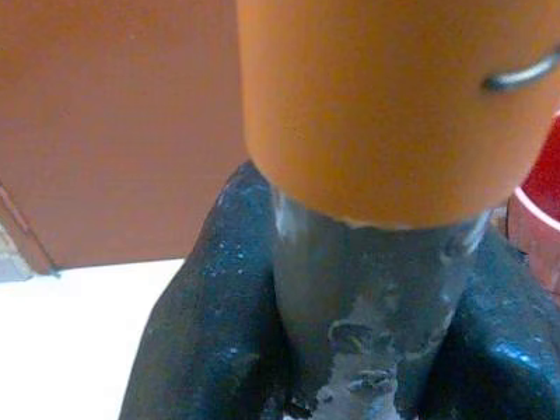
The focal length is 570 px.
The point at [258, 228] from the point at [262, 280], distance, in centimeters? 0.8
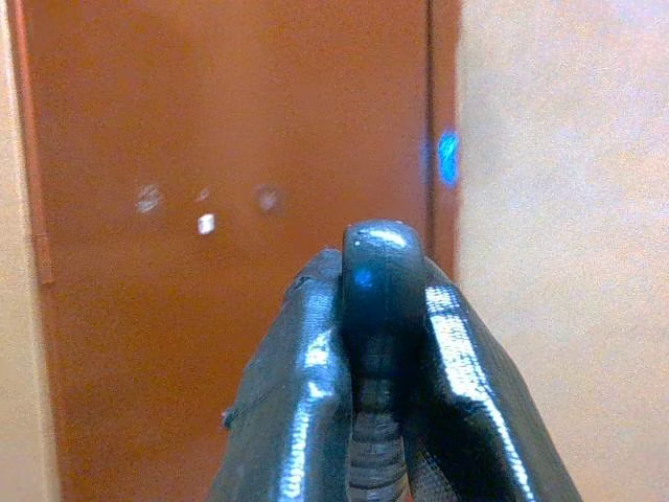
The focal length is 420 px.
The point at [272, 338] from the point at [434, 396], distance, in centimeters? 2.6
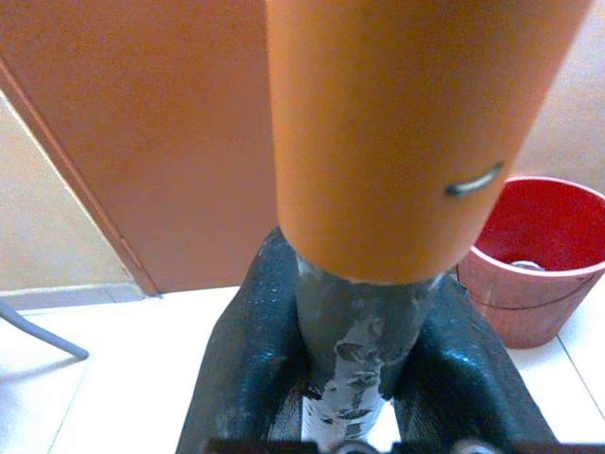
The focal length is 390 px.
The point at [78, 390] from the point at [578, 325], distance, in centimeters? 115.6
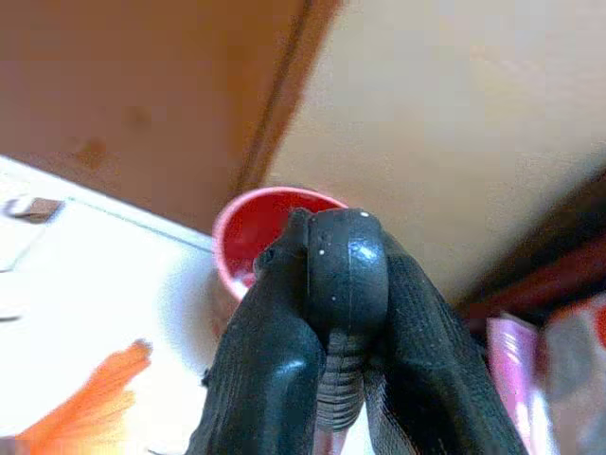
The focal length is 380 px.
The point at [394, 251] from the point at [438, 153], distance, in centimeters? 56.1
